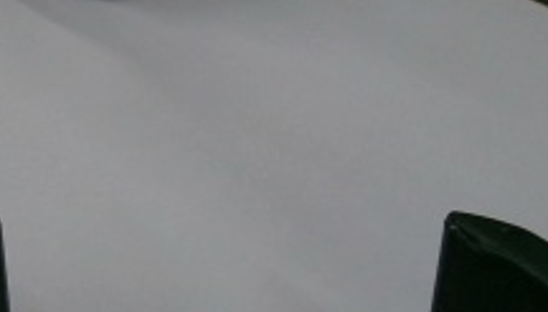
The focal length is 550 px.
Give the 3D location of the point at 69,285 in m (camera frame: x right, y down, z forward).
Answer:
(-0.055, 0.035, 0.140)

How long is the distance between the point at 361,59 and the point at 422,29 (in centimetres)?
6.8

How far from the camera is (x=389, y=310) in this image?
17.0 centimetres

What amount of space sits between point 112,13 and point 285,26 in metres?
0.089

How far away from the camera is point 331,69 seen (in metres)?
0.274

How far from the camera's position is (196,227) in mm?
170

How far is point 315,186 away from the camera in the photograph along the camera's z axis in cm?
20.4

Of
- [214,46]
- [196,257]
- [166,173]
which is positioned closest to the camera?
[196,257]

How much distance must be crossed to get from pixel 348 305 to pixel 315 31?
0.172 metres

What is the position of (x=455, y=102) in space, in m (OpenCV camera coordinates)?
(0.084, -0.024, 0.284)

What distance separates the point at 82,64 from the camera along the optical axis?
0.715 feet

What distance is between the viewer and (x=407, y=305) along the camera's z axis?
0.569 feet

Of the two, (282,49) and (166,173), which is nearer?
(166,173)

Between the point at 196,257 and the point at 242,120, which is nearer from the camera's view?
the point at 196,257

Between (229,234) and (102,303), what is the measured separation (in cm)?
4.8

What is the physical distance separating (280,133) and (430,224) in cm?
6.4

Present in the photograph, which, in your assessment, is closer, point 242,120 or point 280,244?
point 280,244

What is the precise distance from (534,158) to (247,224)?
15.0cm

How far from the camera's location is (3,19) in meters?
0.227

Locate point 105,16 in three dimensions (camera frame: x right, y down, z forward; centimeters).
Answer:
(-7.8, -6.5, 25.1)

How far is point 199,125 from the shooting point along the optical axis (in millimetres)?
211

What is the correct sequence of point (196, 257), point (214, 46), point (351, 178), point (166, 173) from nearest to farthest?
point (196, 257) < point (166, 173) < point (351, 178) < point (214, 46)

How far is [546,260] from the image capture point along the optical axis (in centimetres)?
8.5
